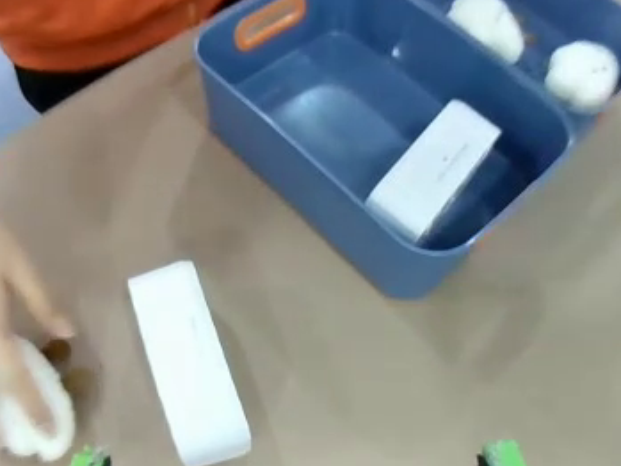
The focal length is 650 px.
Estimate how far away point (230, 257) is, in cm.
51.9
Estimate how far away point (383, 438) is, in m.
0.467
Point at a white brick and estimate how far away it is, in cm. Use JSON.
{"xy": [189, 365], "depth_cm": 40.9}
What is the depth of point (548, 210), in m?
0.561
